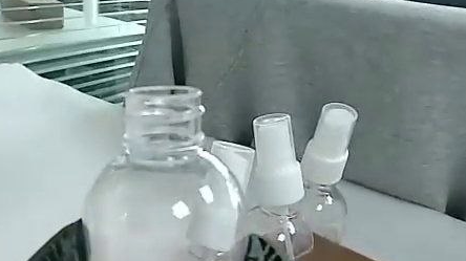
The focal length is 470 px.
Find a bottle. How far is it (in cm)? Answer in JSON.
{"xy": [326, 154], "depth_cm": 26.6}
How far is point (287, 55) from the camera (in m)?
0.461
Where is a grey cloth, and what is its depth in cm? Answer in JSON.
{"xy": [269, 45], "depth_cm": 46.7}
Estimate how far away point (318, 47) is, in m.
0.439
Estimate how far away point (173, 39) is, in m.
0.524
